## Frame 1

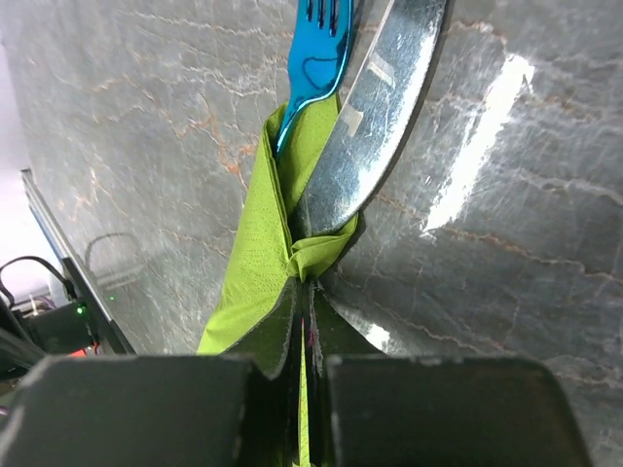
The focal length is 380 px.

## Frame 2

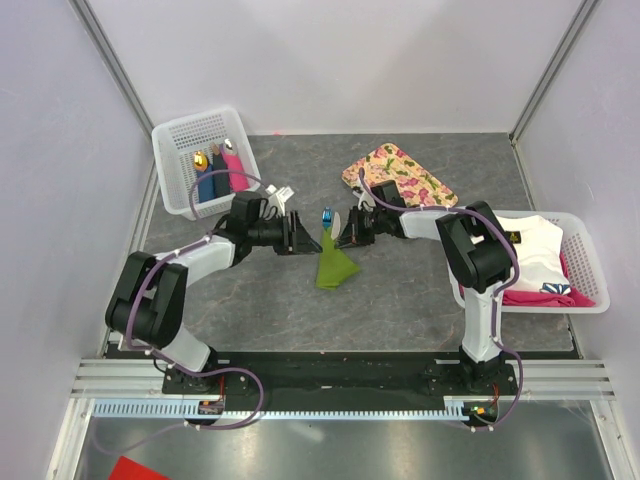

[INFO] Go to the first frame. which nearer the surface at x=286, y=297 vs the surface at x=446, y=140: The surface at x=446, y=140
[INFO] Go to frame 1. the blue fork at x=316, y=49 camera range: 12 centimetres
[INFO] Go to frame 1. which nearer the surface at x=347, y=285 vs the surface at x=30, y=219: The surface at x=347, y=285
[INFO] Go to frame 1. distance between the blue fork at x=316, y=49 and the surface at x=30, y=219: 77 centimetres
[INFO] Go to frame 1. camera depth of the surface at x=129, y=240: 31 centimetres
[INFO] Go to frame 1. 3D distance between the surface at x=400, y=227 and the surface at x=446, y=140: 3 centimetres
